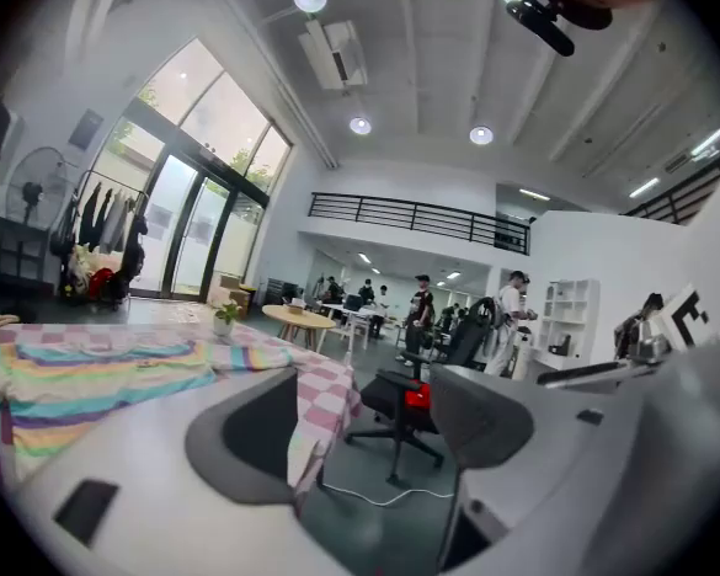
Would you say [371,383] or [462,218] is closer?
[371,383]

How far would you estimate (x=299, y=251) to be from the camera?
18.215 ft

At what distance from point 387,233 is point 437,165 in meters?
2.63

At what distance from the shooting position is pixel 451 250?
402.7 centimetres

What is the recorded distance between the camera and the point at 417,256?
4.70 metres

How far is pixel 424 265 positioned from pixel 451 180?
2.55 metres

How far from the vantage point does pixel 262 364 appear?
51.2 cm

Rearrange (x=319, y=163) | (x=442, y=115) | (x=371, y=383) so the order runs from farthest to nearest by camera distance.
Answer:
(x=319, y=163) > (x=442, y=115) > (x=371, y=383)

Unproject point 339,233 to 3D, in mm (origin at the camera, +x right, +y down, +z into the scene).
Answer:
(-571, -1479, 4865)

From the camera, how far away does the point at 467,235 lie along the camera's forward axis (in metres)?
4.16

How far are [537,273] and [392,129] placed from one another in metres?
5.37

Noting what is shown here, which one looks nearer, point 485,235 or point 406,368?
point 406,368

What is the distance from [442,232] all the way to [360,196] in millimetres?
2463

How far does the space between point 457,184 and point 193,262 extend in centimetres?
643.8

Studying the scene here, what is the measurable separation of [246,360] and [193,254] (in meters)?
3.70

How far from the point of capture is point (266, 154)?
362.1 cm

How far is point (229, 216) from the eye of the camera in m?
3.32

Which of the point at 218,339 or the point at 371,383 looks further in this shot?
the point at 371,383

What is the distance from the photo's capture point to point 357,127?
11.992ft

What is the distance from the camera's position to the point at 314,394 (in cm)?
44.5

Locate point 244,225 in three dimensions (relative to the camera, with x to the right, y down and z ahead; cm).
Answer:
(-266.9, -140.4, 375.7)

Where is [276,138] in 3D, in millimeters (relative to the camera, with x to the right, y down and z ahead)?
(-2165, -3772, 3684)

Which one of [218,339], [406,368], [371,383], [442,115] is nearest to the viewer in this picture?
[218,339]
